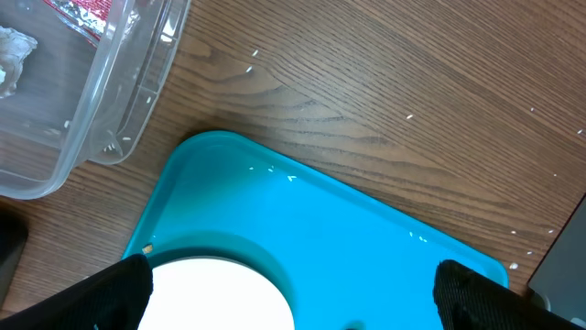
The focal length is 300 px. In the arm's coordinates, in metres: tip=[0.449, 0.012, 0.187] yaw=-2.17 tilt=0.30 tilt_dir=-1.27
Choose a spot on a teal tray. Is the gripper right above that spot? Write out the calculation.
Teal tray: at (244, 207)
Spot straight below the gripper: (255, 158)
Gap right in the image ≈ -0.011 m
Gap up in the image ≈ -0.048 m
Image right, in the arm's axes = (cos(yaw), sin(yaw)) = (cos(-2.17), sin(-2.17)) = (-0.564, -0.826)
Image up, in the arm's axes = (-sin(yaw), cos(yaw)) = (0.826, -0.564)
Move = gap right × image right + gap up × image up = -0.011 × (-0.564, -0.826) + (-0.048) × (0.826, -0.564) = (-0.033, 0.036) m
New position = tip + move = (0.449, 0.012) + (-0.033, 0.036) = (0.416, 0.048) m
Length of the move = √((-0.033)² + 0.036²) = 0.049 m
Lined up (within 0.02 m)? 0.049 ≥ 0.02, so no
